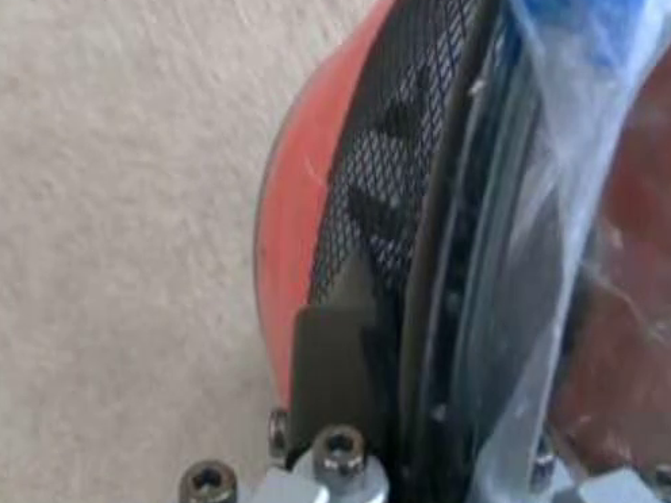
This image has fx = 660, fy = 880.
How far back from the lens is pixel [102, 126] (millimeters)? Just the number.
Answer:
428
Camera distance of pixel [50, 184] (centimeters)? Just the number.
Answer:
41.6
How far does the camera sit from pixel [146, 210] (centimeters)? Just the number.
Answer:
43.3
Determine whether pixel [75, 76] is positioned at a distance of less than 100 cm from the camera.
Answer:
Yes
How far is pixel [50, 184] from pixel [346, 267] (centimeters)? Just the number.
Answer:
33.8
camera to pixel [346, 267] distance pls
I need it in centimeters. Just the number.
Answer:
13.4
